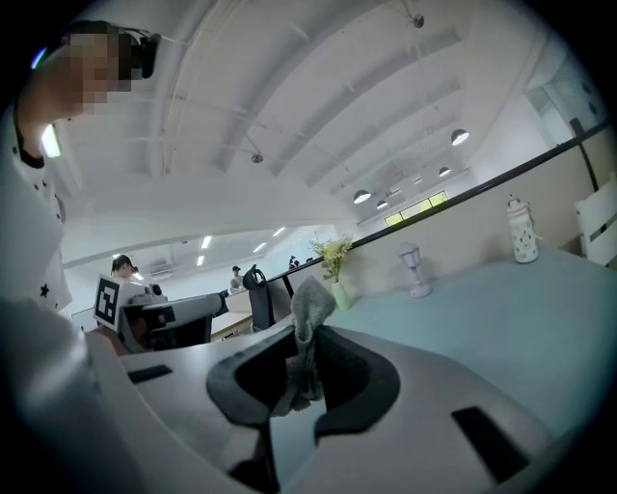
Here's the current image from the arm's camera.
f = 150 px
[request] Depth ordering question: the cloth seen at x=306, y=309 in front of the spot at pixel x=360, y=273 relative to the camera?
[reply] yes
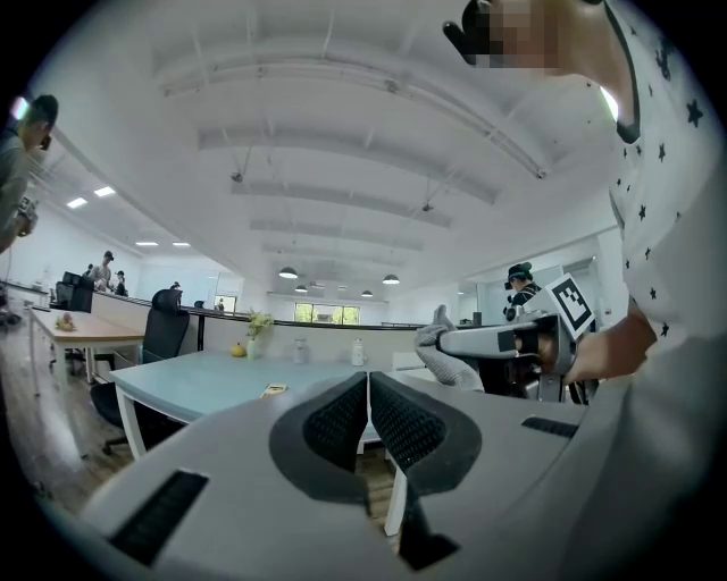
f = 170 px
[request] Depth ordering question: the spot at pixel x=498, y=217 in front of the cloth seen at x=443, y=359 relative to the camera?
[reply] no
